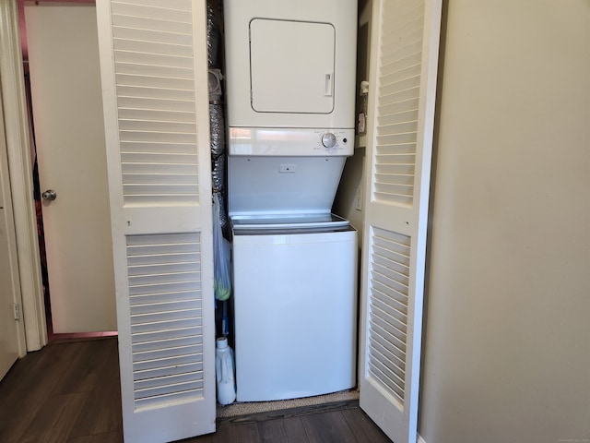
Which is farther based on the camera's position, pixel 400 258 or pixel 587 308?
pixel 400 258

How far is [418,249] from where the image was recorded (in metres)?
1.25

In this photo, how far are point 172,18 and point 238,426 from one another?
5.42 ft

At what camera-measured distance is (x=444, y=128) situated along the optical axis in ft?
3.96

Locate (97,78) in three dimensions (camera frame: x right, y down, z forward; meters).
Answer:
(-1.17, -0.84, 2.09)

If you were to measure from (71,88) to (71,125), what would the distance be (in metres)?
0.21

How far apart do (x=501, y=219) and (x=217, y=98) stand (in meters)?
1.30

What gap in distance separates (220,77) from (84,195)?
3.95 feet

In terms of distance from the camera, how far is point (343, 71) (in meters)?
1.64

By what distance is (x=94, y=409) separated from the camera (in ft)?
5.31

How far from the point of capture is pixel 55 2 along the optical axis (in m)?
2.01

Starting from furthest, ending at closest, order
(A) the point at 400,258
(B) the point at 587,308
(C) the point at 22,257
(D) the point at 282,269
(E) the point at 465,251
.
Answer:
(C) the point at 22,257
(D) the point at 282,269
(A) the point at 400,258
(E) the point at 465,251
(B) the point at 587,308

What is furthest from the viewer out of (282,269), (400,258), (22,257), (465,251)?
(22,257)

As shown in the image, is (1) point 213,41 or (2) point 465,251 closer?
(2) point 465,251

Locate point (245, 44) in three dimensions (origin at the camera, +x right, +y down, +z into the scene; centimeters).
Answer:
(-21, -76, 152)

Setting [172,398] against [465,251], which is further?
[172,398]

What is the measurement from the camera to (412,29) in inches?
49.1

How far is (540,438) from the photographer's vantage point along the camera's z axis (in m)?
0.88

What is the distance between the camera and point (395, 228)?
53.8 inches

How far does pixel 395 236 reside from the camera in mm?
1391

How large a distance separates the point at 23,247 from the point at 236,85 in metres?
1.56

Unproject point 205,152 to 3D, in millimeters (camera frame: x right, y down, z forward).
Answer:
(-341, -261, 1340)

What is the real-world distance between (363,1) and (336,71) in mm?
469
